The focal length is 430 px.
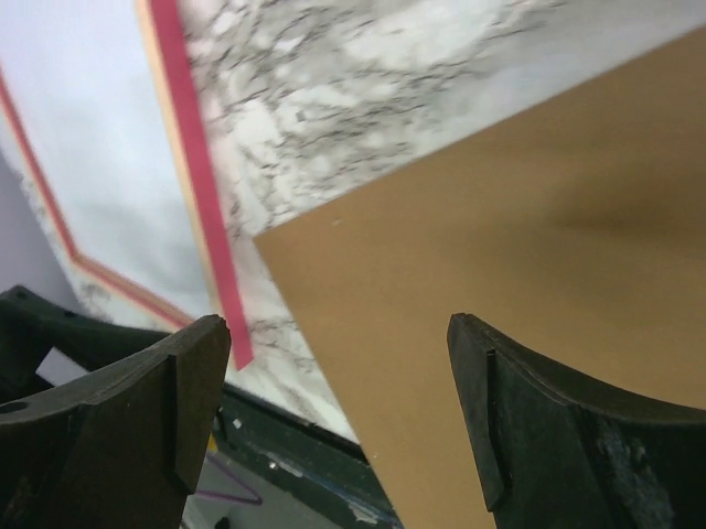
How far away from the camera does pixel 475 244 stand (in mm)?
207

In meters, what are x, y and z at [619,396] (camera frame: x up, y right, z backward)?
(-0.023, 0.048, -0.078)

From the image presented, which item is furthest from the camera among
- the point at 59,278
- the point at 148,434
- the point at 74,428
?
the point at 59,278

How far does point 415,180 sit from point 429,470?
0.213 metres

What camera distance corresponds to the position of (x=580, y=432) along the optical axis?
0.208 ft

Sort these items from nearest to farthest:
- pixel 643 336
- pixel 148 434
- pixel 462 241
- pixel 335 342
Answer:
pixel 148 434
pixel 643 336
pixel 462 241
pixel 335 342

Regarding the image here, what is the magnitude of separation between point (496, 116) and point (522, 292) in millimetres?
82

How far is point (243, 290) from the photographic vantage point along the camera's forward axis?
36.0 centimetres

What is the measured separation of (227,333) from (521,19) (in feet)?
0.502

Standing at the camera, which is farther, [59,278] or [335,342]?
[59,278]

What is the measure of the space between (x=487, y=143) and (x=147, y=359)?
152 millimetres

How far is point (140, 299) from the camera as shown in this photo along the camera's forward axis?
49.2 cm

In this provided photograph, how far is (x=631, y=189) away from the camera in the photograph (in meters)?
0.158

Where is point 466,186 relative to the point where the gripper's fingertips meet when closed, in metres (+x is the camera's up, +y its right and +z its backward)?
(0.056, 0.056, -0.048)

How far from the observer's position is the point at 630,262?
0.554 ft

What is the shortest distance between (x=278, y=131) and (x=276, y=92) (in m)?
0.022

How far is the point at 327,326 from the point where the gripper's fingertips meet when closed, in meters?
0.159

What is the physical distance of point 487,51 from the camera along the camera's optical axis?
6.55 inches

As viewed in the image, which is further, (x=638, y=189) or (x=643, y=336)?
(x=643, y=336)

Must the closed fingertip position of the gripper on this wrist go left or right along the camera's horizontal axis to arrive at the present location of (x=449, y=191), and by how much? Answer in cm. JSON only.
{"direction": "right", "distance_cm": 5.0}

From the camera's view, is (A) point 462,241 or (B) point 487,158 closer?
(B) point 487,158

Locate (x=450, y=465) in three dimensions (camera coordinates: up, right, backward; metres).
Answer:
(-0.134, 0.064, -0.291)

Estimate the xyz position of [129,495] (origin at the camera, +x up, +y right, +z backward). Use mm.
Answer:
(-44, -44, -83)

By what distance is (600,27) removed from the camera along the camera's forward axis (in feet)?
0.467

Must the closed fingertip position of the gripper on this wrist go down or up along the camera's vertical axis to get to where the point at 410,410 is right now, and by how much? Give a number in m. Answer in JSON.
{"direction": "down", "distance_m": 0.078}

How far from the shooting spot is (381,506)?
38.7 cm

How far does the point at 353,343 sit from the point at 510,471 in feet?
0.676
